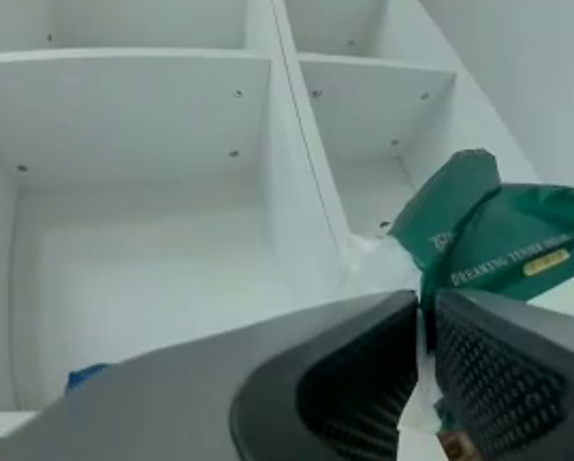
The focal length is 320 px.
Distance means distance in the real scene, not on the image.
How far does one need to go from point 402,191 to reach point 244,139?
303 mm

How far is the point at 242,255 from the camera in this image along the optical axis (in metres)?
0.497

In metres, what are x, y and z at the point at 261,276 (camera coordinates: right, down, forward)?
(-0.036, 0.064, 0.488)

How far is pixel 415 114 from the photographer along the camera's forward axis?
0.483 metres

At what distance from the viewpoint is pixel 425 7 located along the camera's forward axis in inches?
32.78

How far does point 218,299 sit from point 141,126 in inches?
9.32

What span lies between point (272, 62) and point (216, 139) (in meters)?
0.148

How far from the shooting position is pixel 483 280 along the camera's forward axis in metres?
0.118

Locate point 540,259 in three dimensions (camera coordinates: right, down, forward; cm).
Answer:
(11.0, 2.0, 11.7)

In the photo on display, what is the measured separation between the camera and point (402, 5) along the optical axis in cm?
49.9

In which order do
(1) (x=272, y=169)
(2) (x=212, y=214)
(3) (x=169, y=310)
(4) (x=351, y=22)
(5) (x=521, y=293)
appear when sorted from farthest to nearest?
1. (4) (x=351, y=22)
2. (2) (x=212, y=214)
3. (3) (x=169, y=310)
4. (1) (x=272, y=169)
5. (5) (x=521, y=293)

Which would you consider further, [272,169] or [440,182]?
[272,169]

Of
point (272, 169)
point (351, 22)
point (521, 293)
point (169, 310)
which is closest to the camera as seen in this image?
point (521, 293)

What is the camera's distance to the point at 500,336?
0.074 m

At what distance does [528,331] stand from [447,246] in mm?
53

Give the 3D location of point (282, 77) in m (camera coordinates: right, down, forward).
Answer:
(-0.013, -0.160, 0.332)

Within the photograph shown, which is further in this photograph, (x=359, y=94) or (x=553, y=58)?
(x=553, y=58)

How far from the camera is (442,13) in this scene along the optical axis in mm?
767

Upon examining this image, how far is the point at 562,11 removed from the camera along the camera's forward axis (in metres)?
0.398

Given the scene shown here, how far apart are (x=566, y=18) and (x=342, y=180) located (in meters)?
0.605

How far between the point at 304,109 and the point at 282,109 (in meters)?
0.022

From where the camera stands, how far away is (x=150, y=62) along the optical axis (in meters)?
0.323

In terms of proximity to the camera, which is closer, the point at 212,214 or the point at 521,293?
the point at 521,293
